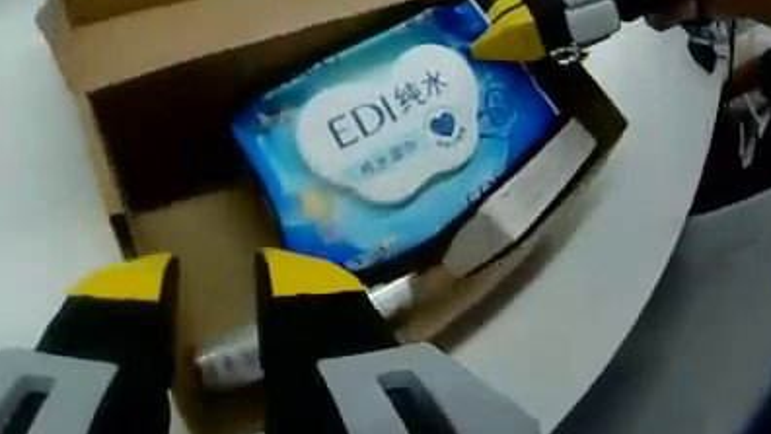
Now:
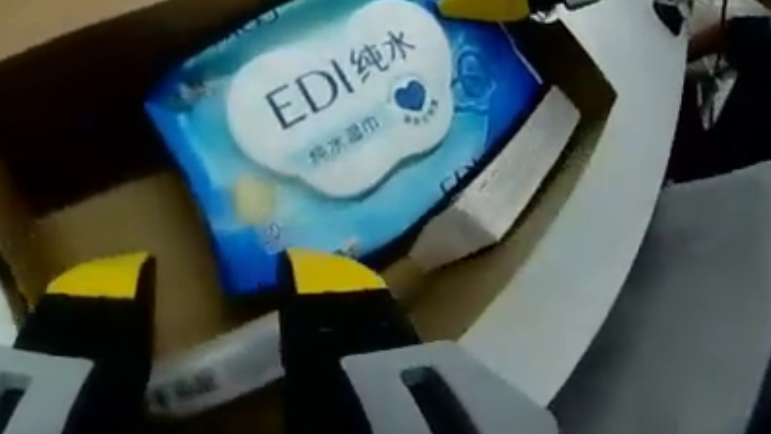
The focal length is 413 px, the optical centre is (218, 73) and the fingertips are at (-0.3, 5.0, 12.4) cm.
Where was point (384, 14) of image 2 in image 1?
[423, 58]
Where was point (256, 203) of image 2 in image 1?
[317, 207]
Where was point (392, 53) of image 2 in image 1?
[429, 90]
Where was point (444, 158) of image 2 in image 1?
[470, 175]
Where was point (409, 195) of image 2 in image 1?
[440, 205]
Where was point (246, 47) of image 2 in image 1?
[313, 84]
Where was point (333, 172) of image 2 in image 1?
[379, 184]
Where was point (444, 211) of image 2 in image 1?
[473, 218]
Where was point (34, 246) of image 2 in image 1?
[140, 231]
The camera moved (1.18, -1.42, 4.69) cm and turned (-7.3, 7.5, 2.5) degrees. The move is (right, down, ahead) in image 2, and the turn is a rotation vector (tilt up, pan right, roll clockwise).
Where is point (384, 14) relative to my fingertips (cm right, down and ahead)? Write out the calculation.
Same point in image 1: (423, 58)
Lens distortion: too large to triangulate
Depth by eye ≈ 18.5 cm
Right of the camera ≈ 8.0 cm
Down from the camera ≈ -2.8 cm
Offset = (right, down, depth) - fingertips = (8.0, -2.8, 18.5) - (-0.3, 5.0, 12.4) = (8.3, -7.8, 6.1) cm
Between the fingers? no
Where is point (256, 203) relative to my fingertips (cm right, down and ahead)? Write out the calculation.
Same point in image 1: (317, 207)
Lens distortion: small
With the camera's turn undone = (317, 207) rotated by (7.3, -7.5, -2.5) degrees = (263, 145)
Disparity in y = 145 - 203 = -58 px
Pixels from centre = 145 - 73 = 72 px
Depth = (focal length × move down - pixels from centre × move ahead) / disparity = (413 × (-1.42) - 72 × 4.69) / (-58) = (-586.46 - 337.68) / (-58) = -924.14 / (-58) = 15.9 cm
Right of the camera ≈ 1.5 cm
Down from the camera ≈ 5.2 cm
Offset = (right, down, depth) - fingertips = (1.5, 5.2, 15.9) - (-0.3, 5.0, 12.4) = (1.8, 0.2, 3.5) cm
Between the fingers? no
